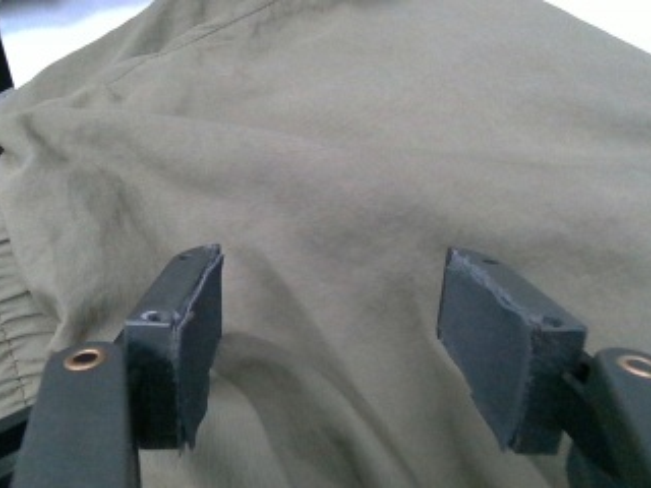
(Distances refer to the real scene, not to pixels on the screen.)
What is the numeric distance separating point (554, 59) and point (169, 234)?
17.2cm

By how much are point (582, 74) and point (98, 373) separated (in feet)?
0.67

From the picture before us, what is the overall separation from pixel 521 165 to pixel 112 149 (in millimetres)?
154

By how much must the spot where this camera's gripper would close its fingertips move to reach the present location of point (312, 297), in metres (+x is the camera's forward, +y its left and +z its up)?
(0.020, 0.003, -0.010)

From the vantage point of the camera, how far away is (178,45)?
0.709 feet

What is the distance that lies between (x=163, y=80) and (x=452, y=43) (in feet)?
0.44

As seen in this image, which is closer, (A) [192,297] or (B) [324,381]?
(A) [192,297]

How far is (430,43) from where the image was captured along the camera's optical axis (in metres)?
0.21

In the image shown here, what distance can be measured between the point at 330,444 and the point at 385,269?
57 mm

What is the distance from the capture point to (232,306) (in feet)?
0.43

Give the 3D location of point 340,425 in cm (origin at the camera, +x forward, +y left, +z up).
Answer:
(10.2, -0.3, -4.2)

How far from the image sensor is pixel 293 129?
18.3cm

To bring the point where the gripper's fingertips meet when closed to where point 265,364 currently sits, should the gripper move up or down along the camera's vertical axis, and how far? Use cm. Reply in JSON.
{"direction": "down", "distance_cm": 2.6}

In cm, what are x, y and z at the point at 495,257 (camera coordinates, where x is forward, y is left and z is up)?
(13.7, -5.0, -0.4)

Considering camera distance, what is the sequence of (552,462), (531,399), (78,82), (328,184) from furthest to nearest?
1. (78,82)
2. (328,184)
3. (552,462)
4. (531,399)

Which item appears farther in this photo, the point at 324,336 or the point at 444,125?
the point at 444,125

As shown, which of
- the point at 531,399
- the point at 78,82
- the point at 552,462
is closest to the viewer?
the point at 531,399

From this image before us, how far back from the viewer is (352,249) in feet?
0.48

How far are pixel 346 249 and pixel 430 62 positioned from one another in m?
0.10

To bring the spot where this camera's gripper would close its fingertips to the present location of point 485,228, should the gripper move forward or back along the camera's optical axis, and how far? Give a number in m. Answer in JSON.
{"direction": "forward", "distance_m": 0.030}

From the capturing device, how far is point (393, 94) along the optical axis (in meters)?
0.19

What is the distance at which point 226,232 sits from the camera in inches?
6.07

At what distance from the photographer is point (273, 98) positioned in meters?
0.19

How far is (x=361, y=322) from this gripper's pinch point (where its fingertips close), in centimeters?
2.3

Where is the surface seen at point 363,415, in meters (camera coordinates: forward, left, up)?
(0.104, -0.009, -0.040)

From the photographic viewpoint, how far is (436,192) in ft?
0.50

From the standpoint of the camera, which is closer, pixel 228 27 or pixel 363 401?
pixel 363 401
